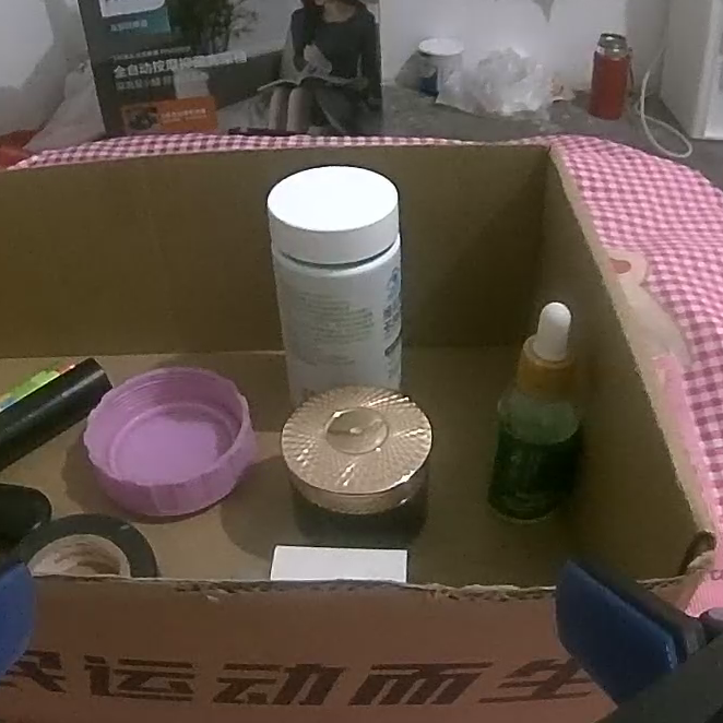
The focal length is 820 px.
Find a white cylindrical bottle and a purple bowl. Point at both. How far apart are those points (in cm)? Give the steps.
White cylindrical bottle: at (332, 217), depth ~ 29.7 cm
Purple bowl: at (168, 440), depth ~ 35.4 cm
Gap across the image ~ 11.2 cm
Depth gap = 35.4 - 29.7 = 5.7 cm
Total distance = sqrt(gap across the image**2 + depth gap**2) = sqrt(11.2**2 + 5.7**2) = 12.6 cm
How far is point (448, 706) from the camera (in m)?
0.224
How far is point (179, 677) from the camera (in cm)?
21.5
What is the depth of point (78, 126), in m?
1.140
